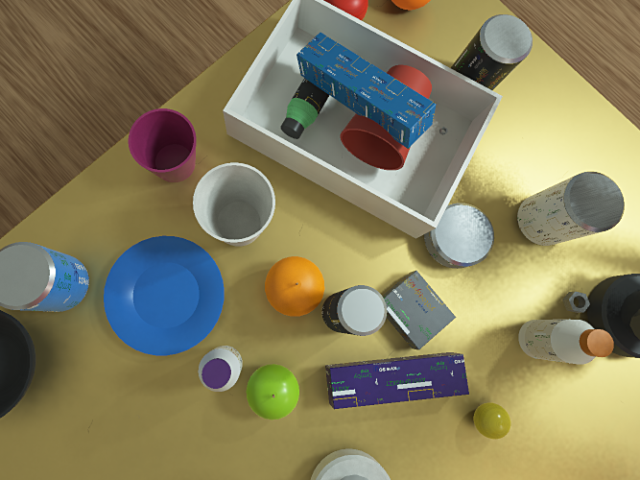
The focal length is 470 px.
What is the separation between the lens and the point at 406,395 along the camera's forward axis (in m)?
0.579

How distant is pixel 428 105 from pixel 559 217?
0.213m

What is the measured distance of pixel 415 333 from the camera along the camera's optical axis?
1.983 ft

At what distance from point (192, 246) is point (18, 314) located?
0.238 metres

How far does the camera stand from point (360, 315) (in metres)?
0.493

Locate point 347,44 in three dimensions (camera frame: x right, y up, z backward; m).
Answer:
(0.039, 0.277, -0.668)

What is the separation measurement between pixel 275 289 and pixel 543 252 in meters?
0.383

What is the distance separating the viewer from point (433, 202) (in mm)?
648

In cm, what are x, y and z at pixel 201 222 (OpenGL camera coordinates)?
(-13.2, 2.0, -51.2)

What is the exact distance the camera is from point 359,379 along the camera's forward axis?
0.575m

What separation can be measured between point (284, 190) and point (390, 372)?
274 mm

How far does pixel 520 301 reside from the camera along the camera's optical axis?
25.95 inches

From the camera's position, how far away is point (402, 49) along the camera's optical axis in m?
0.623

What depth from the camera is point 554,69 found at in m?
0.728

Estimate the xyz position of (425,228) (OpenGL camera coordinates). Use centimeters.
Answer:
(13.2, 1.4, -60.3)

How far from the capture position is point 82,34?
1346 millimetres

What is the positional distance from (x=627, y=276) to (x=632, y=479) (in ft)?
0.860
